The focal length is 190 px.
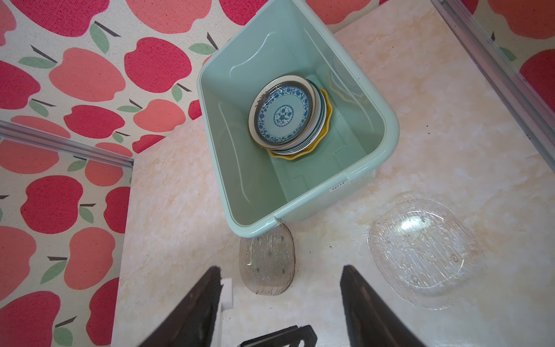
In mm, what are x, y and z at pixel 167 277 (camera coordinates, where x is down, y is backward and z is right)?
(312, -577, -336)

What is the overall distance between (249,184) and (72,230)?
745 mm

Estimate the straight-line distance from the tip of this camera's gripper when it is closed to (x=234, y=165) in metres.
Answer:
0.278

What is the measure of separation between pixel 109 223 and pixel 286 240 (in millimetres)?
763

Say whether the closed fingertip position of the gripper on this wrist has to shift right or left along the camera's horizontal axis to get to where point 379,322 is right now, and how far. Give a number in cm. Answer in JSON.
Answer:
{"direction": "right", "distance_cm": 3.2}

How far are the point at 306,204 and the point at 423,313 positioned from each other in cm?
26.1

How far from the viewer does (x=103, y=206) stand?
0.766 metres

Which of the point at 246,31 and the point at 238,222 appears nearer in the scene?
the point at 238,222

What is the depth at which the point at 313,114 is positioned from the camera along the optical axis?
16.27 inches

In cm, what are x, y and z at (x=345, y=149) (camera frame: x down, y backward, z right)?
(-3.2, -42.2, 14.2)

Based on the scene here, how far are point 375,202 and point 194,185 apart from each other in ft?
1.729

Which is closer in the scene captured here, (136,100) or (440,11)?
(440,11)

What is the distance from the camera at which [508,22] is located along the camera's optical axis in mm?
343

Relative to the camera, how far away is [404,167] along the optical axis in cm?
36.5

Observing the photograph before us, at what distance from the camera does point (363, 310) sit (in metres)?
0.069

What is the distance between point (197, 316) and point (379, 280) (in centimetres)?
36.0

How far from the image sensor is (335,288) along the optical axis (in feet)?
1.202

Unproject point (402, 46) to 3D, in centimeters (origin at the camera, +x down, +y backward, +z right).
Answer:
(-24.2, -42.4, 26.7)

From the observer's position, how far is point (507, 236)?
0.923 ft

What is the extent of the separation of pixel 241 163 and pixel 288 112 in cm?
17.2

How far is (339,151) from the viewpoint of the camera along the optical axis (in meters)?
0.427

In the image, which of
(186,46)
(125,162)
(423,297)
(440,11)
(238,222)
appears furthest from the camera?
(125,162)

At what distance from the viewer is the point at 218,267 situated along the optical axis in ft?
1.649

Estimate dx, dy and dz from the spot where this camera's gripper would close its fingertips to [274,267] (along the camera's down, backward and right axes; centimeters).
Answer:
(16.2, -33.6, -1.1)

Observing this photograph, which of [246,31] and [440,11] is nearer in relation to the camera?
[246,31]

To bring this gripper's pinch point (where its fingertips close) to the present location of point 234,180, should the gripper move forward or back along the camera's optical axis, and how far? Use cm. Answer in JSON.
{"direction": "forward", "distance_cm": 23.6}

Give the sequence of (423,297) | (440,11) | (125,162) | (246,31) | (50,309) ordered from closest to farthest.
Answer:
(423,297)
(246,31)
(440,11)
(50,309)
(125,162)
